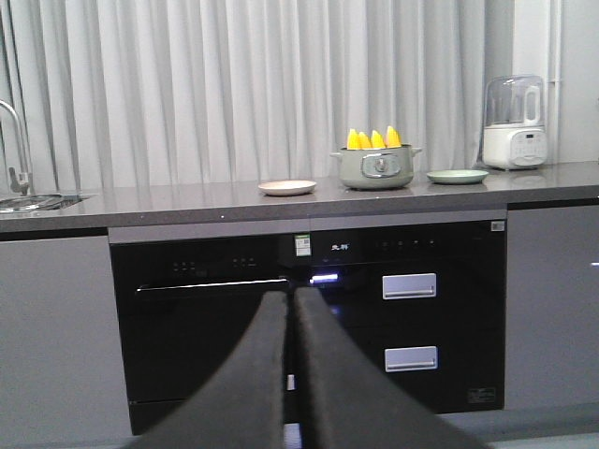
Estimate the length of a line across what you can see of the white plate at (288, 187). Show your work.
True span ≈ 17.5 cm
Endpoints: (260, 190), (314, 185)
Span in pixels = √((314 - 260)² + (190 - 185)²) = 54 px
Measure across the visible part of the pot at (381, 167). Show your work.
True span ≈ 22.7 cm
Endpoints: (340, 170), (412, 165)
Span in pixels = √((412 - 340)² + (170 - 165)²) = 72 px
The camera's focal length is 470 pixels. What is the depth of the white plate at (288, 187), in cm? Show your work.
Depth = focal length · true span / span in pixels = 470 · 17.5 / 54 = 152.3 cm
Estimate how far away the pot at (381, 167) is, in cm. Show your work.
Depth = focal length · true span / span in pixels = 470 · 22.7 / 72 = 148.2 cm
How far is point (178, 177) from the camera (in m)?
1.964
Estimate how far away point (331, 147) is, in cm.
193.3
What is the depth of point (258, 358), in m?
0.085
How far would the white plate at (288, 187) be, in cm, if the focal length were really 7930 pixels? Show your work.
Depth = focal length · true span / span in pixels = 7930 · 17.5 / 54 = 2569.9 cm
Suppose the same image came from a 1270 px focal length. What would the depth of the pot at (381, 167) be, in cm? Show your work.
Depth = focal length · true span / span in pixels = 1270 · 22.7 / 72 = 400.4 cm
